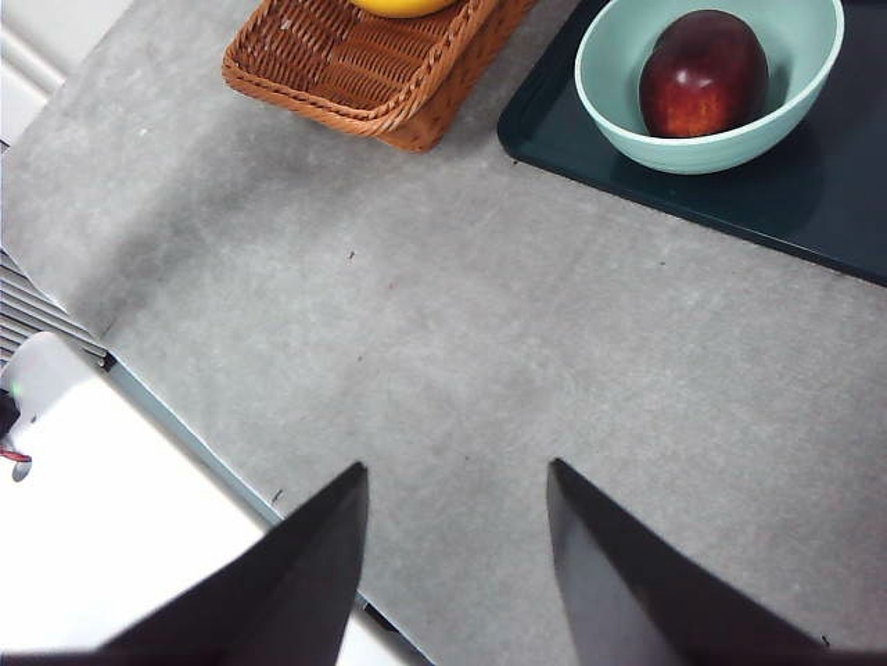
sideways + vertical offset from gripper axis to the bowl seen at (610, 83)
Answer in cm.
Right 8.5 centimeters, up 7.4 centimeters

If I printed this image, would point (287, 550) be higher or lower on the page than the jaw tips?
Lower

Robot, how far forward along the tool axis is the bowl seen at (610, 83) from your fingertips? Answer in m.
0.265 meters

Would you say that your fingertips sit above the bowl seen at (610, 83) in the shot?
No

